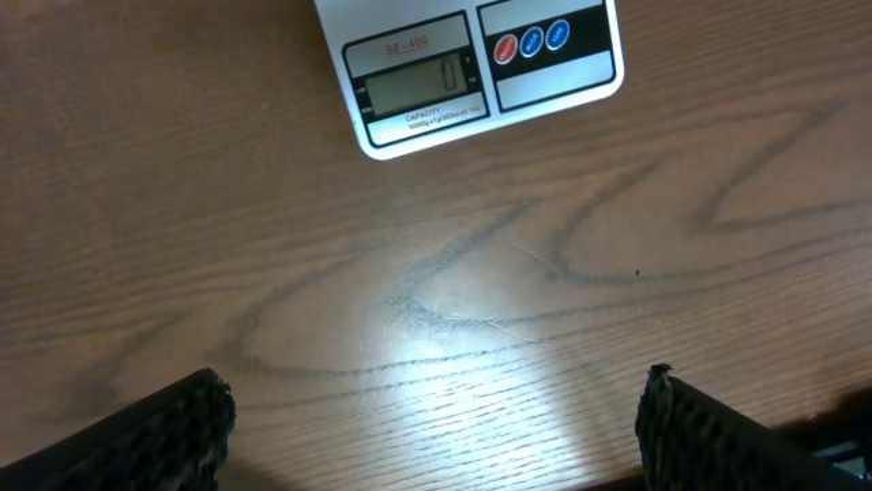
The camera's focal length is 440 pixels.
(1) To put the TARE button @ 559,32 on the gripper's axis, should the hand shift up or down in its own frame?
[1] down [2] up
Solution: [2]
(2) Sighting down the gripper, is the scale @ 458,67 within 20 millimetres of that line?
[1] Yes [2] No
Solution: [2]
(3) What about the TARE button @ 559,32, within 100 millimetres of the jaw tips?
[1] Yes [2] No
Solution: [2]
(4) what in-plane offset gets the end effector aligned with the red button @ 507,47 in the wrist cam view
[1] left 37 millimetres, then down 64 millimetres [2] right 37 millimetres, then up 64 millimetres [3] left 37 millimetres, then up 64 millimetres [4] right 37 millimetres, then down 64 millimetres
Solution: [2]
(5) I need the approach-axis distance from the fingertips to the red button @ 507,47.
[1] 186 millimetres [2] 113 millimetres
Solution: [1]
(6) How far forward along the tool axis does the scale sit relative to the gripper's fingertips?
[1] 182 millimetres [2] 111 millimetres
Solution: [1]
